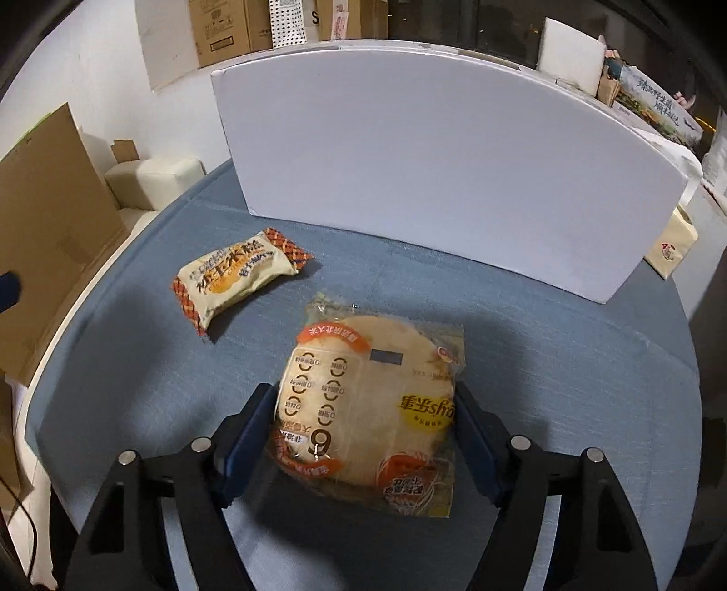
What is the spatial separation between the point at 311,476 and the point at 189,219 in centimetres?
23.0

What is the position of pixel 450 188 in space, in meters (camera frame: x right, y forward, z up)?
(0.049, 0.134, 0.068)

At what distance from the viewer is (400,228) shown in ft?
0.56

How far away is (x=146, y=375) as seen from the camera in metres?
0.13

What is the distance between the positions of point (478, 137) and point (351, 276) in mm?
105

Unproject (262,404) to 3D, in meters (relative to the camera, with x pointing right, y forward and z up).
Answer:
(-0.036, 0.096, -0.034)

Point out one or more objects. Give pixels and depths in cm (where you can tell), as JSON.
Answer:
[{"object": "round rice-cracker pack", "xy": [368, 409], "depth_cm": 10.0}, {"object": "cardboard sheet", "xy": [50, 237]}]

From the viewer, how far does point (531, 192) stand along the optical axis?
4.52 inches

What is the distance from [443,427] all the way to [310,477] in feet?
0.17

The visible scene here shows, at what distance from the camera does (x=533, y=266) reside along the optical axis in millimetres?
153

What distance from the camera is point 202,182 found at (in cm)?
24.6

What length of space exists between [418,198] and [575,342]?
5.17 inches

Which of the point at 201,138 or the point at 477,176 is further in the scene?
the point at 201,138

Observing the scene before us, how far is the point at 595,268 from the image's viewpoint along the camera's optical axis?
0.428 ft

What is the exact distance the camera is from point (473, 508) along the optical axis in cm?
9.3

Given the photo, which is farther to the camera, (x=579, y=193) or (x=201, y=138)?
(x=201, y=138)

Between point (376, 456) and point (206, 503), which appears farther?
point (376, 456)

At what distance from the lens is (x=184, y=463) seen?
6.1 centimetres
